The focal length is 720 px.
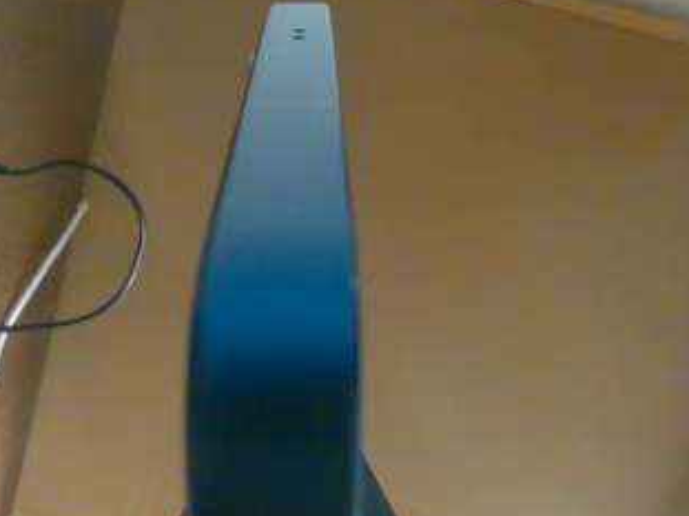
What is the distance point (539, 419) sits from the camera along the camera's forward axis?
0.84m

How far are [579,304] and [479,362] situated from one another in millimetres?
128

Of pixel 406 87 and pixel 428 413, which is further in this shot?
pixel 428 413

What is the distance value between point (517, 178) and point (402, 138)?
133mm

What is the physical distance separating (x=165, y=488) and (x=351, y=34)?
600mm

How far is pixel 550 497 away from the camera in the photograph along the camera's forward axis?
0.86 meters

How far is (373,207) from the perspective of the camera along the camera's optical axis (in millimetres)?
815

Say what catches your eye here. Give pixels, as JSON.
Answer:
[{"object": "phone", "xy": [278, 339]}]

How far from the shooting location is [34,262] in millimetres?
763

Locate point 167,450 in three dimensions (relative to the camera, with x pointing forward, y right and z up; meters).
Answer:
(0.900, -0.223, -0.241)

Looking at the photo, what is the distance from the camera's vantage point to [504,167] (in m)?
0.80

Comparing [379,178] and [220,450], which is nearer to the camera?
[220,450]

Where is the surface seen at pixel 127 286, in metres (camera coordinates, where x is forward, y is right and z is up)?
(0.828, -0.253, -0.033)

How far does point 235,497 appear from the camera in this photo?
0.06 metres

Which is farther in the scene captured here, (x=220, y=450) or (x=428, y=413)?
(x=428, y=413)

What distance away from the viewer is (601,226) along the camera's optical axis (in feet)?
2.62

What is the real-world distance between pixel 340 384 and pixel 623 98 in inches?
31.15

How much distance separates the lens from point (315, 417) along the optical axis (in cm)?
6.1
